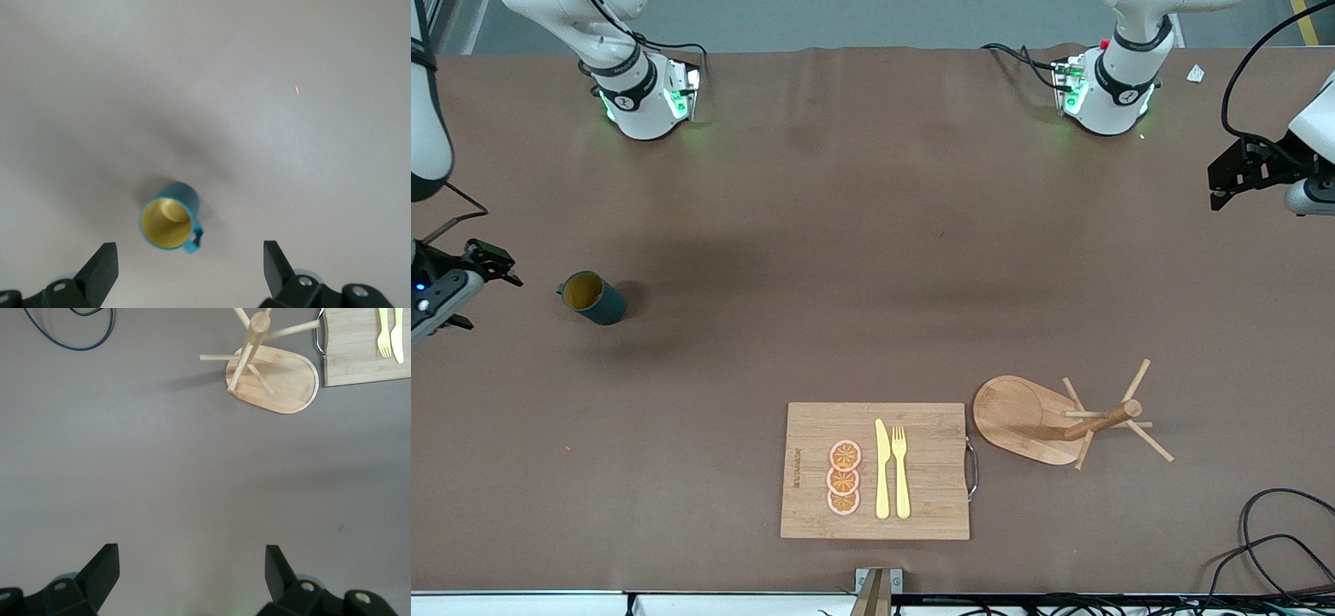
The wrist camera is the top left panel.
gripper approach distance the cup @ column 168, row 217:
10.8 inches
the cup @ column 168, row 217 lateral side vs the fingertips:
left
